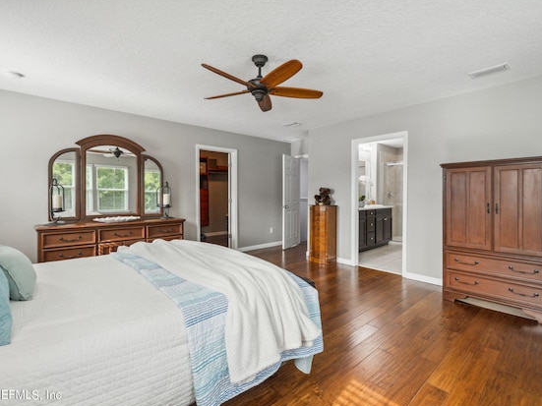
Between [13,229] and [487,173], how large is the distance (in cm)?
566

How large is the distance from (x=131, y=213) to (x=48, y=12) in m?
2.91

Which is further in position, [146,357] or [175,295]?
[175,295]

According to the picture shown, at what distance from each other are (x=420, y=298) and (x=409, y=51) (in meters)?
2.68

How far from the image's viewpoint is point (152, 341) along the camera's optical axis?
1234mm

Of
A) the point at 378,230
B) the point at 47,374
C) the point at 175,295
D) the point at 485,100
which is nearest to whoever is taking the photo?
the point at 47,374

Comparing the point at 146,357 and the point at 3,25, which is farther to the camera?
the point at 3,25

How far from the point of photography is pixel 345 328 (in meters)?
2.54

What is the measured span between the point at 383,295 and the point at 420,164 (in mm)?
1941

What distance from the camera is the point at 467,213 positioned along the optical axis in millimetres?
3115

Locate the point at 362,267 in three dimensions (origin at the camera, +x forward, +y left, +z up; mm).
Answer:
(4685, -1543, -1098)

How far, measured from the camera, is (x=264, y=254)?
565 centimetres

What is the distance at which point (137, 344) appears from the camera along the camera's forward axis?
3.93 feet

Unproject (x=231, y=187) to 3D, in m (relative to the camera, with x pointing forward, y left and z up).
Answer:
(5.75, 0.83, 0.33)

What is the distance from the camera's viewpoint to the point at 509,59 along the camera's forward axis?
268 centimetres

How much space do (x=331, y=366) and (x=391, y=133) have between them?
137 inches

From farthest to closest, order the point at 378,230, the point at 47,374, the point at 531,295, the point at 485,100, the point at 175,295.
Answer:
the point at 378,230, the point at 485,100, the point at 531,295, the point at 175,295, the point at 47,374

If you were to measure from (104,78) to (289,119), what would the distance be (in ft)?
9.02

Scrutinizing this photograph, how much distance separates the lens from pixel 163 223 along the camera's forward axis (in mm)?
4227

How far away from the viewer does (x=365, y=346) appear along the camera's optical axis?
2.25 m

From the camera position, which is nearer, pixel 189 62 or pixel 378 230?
pixel 189 62

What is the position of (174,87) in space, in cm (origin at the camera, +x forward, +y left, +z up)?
(332, 117, 139)

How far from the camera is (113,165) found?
13.8 ft
